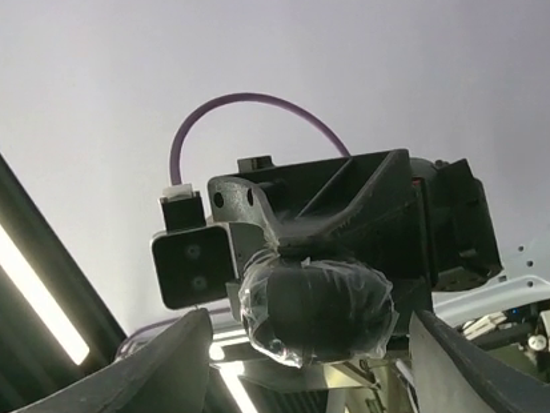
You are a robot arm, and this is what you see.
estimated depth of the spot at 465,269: 33cm.
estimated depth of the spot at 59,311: 225cm.
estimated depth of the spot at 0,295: 212cm.
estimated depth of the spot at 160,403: 10cm.
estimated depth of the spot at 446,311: 51cm.
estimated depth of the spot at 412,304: 20cm.
